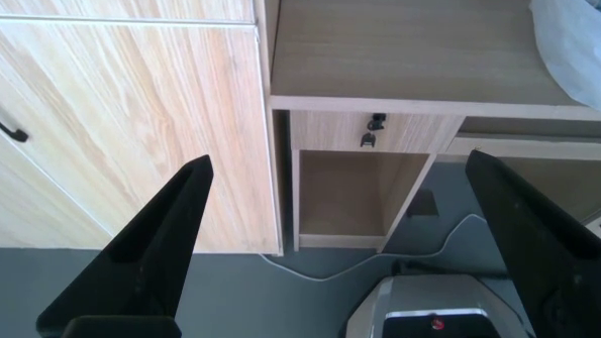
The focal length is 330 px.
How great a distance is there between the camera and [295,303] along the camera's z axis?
1.00 metres

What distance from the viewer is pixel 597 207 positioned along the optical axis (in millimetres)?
819

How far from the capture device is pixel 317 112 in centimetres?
53.9

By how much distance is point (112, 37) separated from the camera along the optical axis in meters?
0.42

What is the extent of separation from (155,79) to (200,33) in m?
0.11

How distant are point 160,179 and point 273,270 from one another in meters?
0.53

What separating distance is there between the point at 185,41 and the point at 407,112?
1.103ft

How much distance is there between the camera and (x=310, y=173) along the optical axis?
112.6 cm

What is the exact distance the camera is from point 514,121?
1.899ft

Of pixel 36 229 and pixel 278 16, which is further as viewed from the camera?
pixel 36 229

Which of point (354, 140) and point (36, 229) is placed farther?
point (36, 229)

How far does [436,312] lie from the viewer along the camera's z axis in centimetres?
74.4

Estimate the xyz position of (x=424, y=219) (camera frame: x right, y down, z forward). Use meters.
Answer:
(0.440, 0.180, 1.148)

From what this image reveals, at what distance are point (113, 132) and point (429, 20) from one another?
610 millimetres

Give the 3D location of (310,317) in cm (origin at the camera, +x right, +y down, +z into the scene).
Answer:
(3.1, 44.9, 97.6)

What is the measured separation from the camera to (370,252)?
1.09 metres

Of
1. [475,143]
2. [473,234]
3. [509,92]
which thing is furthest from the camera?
[473,234]

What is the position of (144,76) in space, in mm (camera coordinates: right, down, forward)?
(-221, -131, 473)

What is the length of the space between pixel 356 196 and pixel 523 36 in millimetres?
626

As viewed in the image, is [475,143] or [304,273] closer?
[475,143]

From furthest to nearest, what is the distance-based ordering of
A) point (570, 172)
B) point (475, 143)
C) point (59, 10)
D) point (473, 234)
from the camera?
1. point (473, 234)
2. point (570, 172)
3. point (475, 143)
4. point (59, 10)

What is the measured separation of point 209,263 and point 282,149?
0.60 m

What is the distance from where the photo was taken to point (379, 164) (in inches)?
42.83
